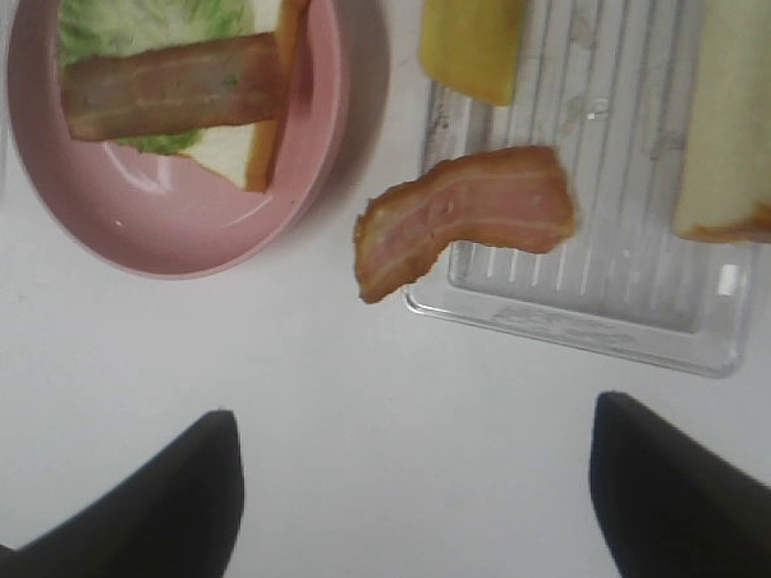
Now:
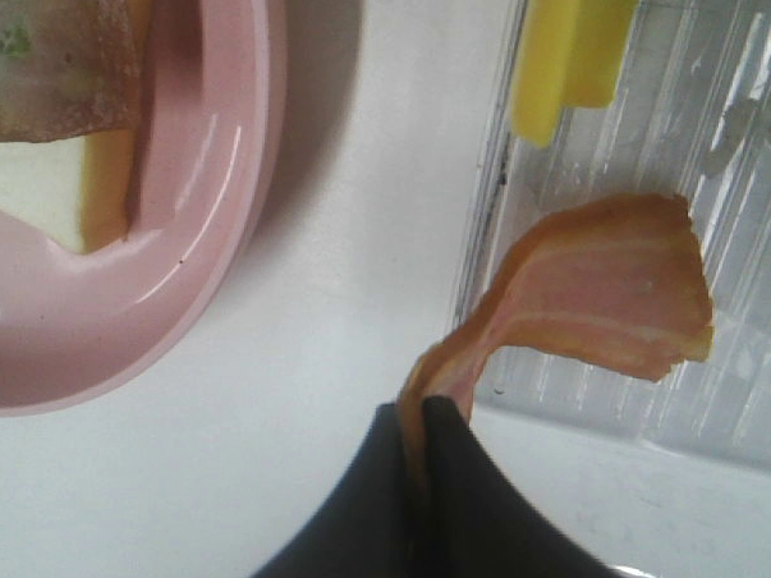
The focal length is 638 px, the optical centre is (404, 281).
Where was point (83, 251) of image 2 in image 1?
[245, 188]
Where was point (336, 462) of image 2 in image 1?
[371, 333]
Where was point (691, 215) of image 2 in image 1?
[556, 158]
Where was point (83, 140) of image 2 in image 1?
[253, 129]
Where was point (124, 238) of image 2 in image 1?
[264, 192]
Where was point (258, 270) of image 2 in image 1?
[332, 211]
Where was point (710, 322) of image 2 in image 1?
[573, 216]
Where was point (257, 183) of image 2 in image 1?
[332, 141]
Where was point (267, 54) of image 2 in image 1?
[340, 79]
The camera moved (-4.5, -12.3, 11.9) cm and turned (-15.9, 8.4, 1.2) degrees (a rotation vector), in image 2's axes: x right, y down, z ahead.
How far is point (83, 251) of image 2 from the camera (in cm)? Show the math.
Same point in image 1: (245, 188)
Lens distortion: small
Without the rotation = (245, 188) rotated by (15.9, -8.4, -1.2) degrees = (117, -11)
Disparity in y = -11 - 251 = -262 px
Pixels from centre = -11 - 281 = -292 px
Depth = (focal length * move down - pixels from centre * move ahead) / disparity = (638 * (-12.3) - (-292) * 11.9) / (-262) = (-7847.4 - (-3474.8)) / (-262) = -4372.6 / (-262) = 16.7 cm
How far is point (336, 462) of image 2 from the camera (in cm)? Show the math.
Same point in image 1: (371, 333)
Lens distortion: small
Without the rotation = (371, 333) rotated by (15.9, -8.4, -1.2) degrees = (273, 155)
Disparity in y = 155 - 462 = -307 px
Pixels from centre = 155 - 281 = -126 px
Depth = (focal length * move down - pixels from centre * move ahead) / disparity = (638 * (-12.3) - (-126) * 11.9) / (-307) = (-7847.4 - (-1499.4)) / (-307) = -6348 / (-307) = 20.7 cm
